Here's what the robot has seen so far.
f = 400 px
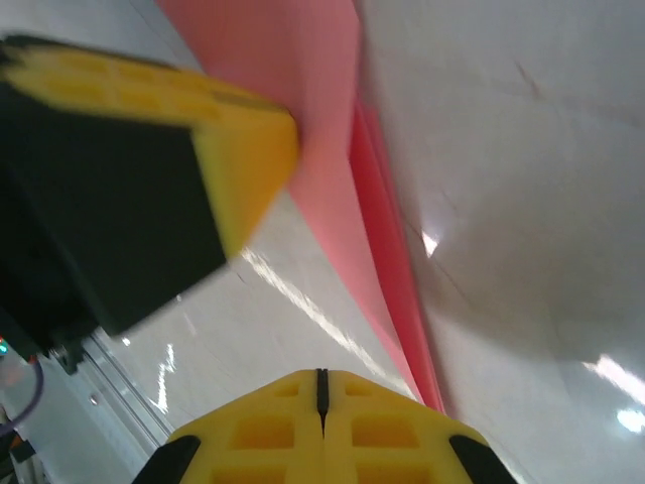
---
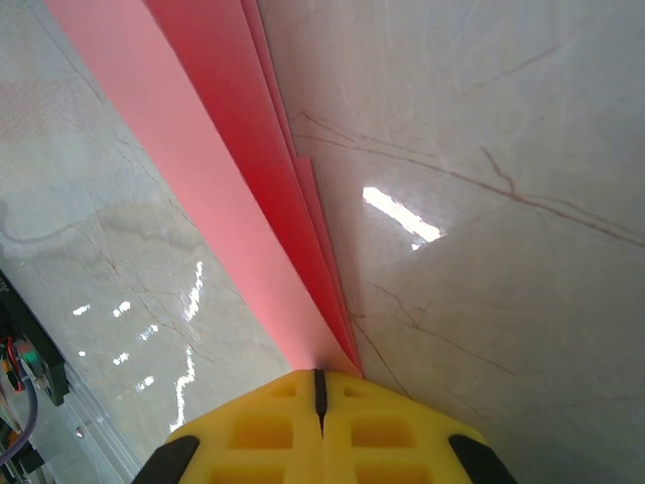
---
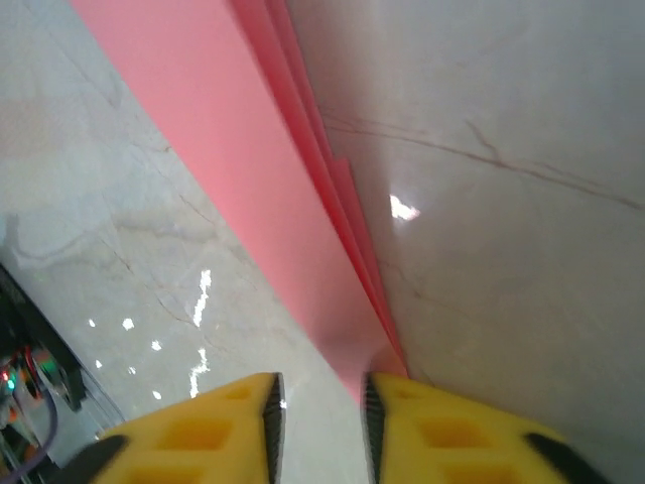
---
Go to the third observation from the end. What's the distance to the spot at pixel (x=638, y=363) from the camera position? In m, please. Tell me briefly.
Estimated at 0.081 metres.
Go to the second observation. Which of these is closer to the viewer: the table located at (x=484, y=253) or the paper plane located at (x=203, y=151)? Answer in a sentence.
It looks like the table is nearer.
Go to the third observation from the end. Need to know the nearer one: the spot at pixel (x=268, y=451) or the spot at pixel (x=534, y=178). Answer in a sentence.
That would be the spot at pixel (x=268, y=451).
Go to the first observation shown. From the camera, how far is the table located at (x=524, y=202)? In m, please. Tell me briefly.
Depth: 0.085 metres.
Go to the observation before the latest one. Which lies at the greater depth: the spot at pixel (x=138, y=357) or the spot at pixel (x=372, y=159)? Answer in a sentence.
It would be the spot at pixel (x=138, y=357).
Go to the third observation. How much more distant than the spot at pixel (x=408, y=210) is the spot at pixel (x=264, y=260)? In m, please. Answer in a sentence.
The spot at pixel (x=264, y=260) is 0.021 metres farther back.
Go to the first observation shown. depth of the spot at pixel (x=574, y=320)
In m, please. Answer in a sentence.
Its depth is about 0.086 metres.
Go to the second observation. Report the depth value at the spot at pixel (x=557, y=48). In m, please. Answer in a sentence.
The depth is 0.044 metres.
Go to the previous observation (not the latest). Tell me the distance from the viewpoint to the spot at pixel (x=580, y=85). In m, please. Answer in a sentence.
Its depth is about 0.044 metres.
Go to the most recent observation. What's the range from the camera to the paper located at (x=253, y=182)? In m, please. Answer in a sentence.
I'd say 0.081 metres.
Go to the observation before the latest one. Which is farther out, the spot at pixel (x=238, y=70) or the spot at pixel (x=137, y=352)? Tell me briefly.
the spot at pixel (x=137, y=352)
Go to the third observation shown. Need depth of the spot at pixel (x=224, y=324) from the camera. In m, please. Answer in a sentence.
It's roughly 0.128 metres from the lens.
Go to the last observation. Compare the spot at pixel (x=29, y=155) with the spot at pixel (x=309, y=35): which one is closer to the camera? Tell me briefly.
The spot at pixel (x=309, y=35), by the look of it.
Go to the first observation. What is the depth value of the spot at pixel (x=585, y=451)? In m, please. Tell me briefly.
Maybe 0.094 metres.
